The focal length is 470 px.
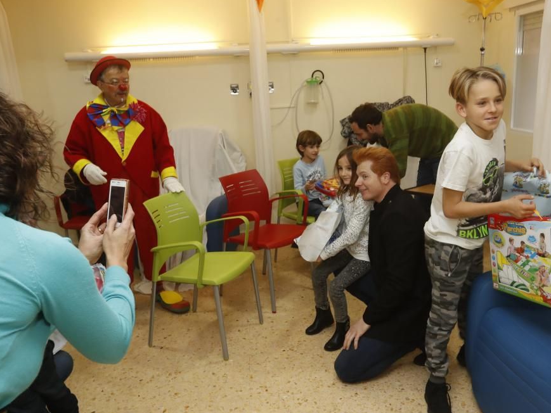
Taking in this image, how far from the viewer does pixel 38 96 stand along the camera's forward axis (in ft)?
14.1

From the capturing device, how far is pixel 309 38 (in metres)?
4.31

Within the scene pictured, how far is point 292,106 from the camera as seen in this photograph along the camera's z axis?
4423mm

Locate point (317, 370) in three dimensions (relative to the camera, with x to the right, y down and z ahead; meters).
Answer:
(0.21, 0.81, 2.30)

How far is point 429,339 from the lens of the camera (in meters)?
1.93

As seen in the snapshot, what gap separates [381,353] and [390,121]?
5.00ft

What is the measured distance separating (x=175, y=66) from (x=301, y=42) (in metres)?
1.16

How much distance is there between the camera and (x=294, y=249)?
157 inches

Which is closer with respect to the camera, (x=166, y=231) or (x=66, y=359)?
(x=66, y=359)

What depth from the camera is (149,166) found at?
3043 mm

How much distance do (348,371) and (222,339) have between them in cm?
69

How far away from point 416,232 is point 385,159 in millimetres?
359

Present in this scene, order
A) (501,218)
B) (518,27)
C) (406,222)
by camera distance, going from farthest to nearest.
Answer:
(518,27)
(406,222)
(501,218)

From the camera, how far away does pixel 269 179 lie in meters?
4.02

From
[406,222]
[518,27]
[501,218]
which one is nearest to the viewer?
[501,218]

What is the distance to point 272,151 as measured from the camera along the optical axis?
409cm

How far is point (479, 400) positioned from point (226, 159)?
2905mm

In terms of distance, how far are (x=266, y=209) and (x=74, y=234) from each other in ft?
6.88

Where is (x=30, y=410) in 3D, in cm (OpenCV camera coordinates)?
(-83, 69, 163)

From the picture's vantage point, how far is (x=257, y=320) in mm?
2858

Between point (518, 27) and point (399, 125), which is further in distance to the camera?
point (518, 27)

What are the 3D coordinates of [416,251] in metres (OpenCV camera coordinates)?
(0.61, 0.19, 1.99)

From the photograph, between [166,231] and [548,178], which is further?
[166,231]
